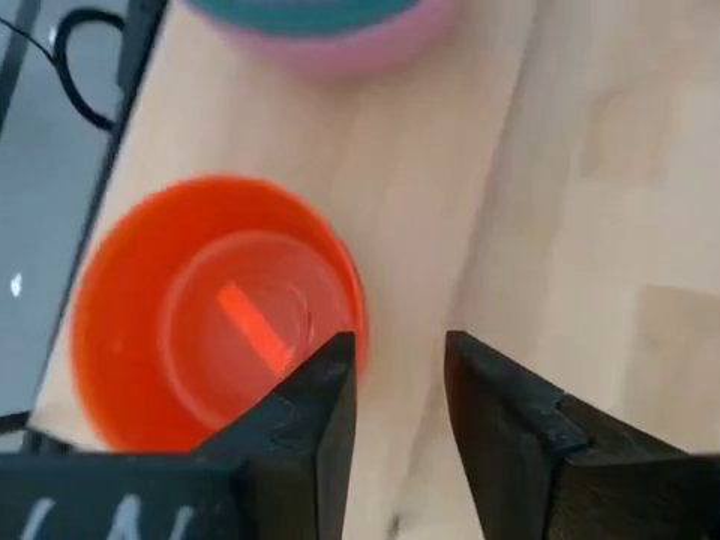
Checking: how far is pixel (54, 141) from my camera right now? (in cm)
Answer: approximately 132.9 cm
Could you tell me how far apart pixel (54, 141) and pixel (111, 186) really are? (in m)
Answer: approximately 1.306 m
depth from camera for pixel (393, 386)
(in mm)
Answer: approximately 225 mm
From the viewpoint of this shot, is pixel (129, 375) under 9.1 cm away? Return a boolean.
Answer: false
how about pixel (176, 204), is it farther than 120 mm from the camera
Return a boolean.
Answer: true
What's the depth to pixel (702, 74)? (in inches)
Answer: approximately 10.3 in
